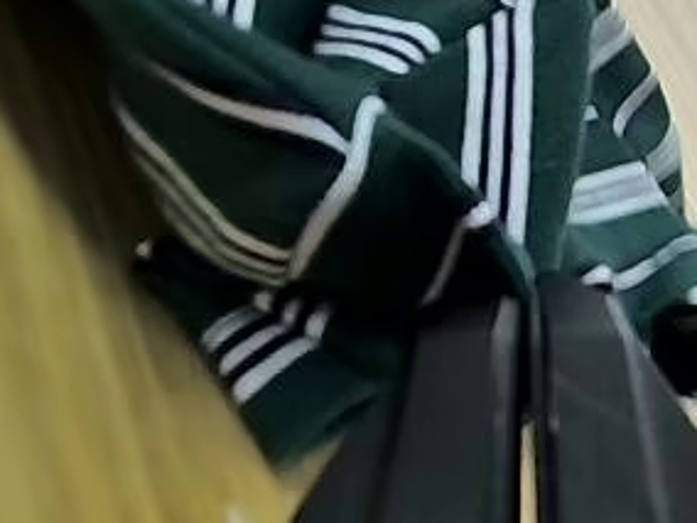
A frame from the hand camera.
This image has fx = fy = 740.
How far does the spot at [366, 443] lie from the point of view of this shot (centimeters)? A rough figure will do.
7

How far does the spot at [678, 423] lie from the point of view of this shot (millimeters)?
64

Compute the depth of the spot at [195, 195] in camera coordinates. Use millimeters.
128

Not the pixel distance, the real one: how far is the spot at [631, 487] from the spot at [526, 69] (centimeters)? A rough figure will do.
8

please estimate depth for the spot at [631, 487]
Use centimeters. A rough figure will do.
6

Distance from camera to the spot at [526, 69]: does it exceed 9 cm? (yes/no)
yes

